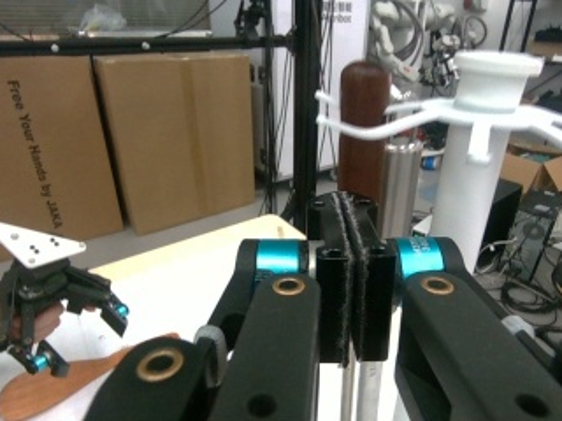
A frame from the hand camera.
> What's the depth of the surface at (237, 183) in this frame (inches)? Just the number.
95.8
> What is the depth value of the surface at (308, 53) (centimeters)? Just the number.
146.9
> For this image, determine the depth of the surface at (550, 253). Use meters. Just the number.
1.903
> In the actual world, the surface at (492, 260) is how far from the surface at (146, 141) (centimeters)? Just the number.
181.1
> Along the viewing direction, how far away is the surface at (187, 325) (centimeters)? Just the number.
61.4
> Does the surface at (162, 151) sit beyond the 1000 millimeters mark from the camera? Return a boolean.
True
